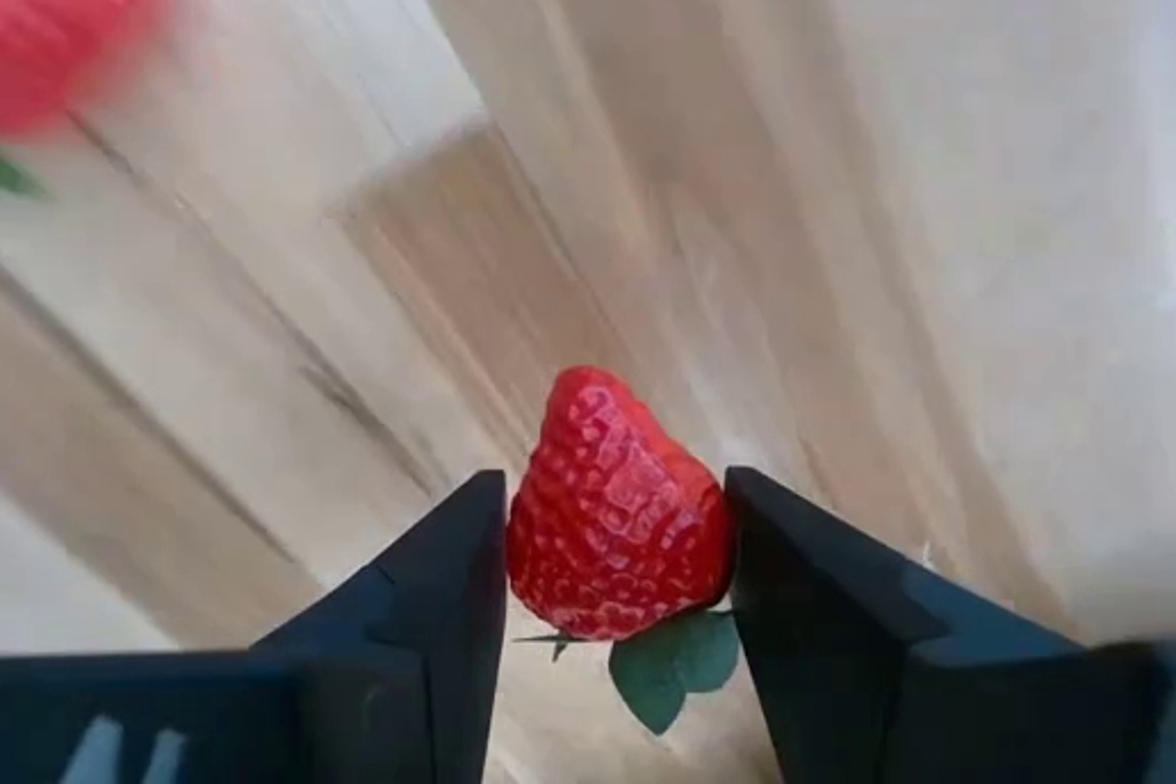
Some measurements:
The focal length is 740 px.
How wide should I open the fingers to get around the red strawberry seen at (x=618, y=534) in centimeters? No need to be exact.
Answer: 3
